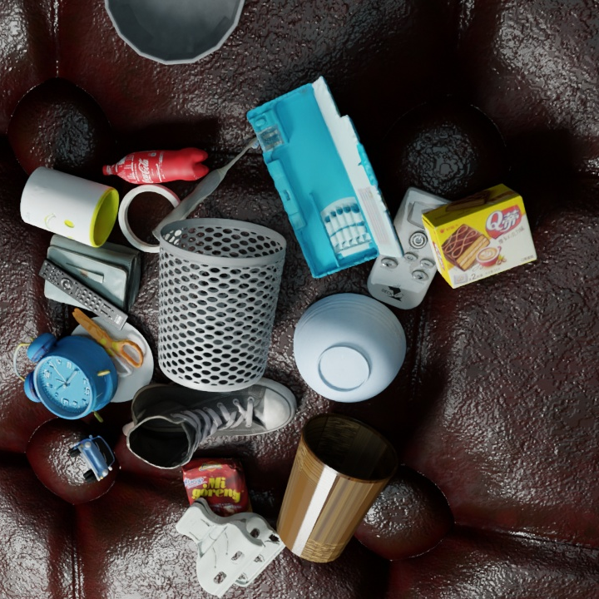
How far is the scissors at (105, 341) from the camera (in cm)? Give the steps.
Opposite edges: (77, 308), (138, 368)
Real size across the view: about 12.3 cm
Size in the image = sqrt((138 - 77)^2 + (368 - 308)^2) = 86 px
Focal length: about 760 px
Distance from the camera = focal length * real size / size in the image = 760 * 12.3 / 86 = 108.7 cm
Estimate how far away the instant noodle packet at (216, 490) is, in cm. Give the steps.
Opposite edges: (184, 487), (247, 487)
Real size across the view: about 9.3 cm
Size in the image = 247 - 184 = 63 px
Distance from the camera = focal length * real size / size in the image = 760 * 9.3 / 63 = 112.2 cm
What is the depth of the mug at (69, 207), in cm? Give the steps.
Opposite edges: (22, 190), (115, 221)
Real size across the view: about 13.1 cm
Size in the image = sqrt((115 - 22)^2 + (221 - 190)^2) = 98 px
Distance from the camera = focal length * real size / size in the image = 760 * 13.1 / 98 = 101.6 cm
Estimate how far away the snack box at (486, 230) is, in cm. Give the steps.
Opposite edges: (433, 252), (527, 218)
Real size across the view: about 11.8 cm
Size in the image = sqrt((527 - 433)^2 + (252 - 218)^2) = 100 px
Distance from the camera = focal length * real size / size in the image = 760 * 11.8 / 100 = 89.7 cm
